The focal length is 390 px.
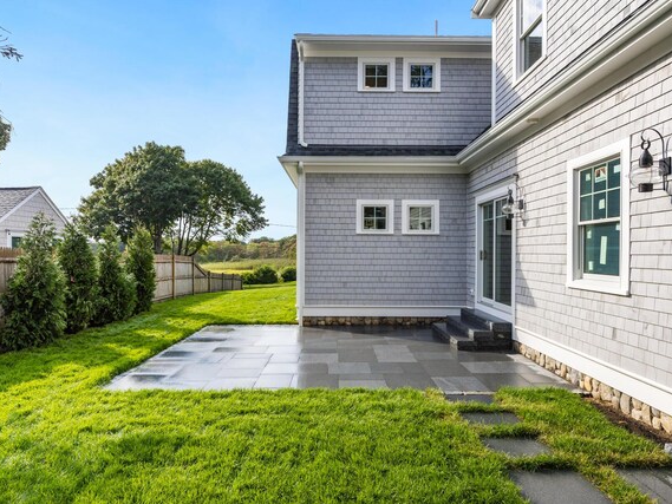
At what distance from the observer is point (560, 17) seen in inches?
197

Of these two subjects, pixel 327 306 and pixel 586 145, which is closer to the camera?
pixel 586 145

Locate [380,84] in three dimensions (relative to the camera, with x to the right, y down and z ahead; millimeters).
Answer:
(966, -3619, 8368)

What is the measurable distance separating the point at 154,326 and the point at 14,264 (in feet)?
8.03

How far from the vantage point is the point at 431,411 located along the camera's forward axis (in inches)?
133

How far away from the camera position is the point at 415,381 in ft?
14.1

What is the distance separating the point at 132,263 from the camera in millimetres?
9577

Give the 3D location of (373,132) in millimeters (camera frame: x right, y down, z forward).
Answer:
(808, -2558, 8313)

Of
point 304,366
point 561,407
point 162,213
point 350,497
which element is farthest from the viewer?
point 162,213

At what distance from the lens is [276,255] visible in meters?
32.9

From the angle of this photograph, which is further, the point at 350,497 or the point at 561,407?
the point at 561,407

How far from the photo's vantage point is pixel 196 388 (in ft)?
13.3

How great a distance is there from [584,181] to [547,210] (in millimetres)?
702

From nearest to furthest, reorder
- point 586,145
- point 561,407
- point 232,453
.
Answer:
point 232,453 < point 561,407 < point 586,145

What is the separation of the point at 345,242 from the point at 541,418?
5.13 meters

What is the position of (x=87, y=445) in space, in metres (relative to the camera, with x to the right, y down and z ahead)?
(-1.75, 1.37, 2.74)

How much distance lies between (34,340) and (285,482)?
5514 mm

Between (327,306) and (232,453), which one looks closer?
(232,453)

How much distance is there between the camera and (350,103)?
27.4ft

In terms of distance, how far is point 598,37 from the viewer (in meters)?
4.31

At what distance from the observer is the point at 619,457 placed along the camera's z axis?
8.57 feet

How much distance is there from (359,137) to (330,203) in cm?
168

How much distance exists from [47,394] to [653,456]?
16.8 feet
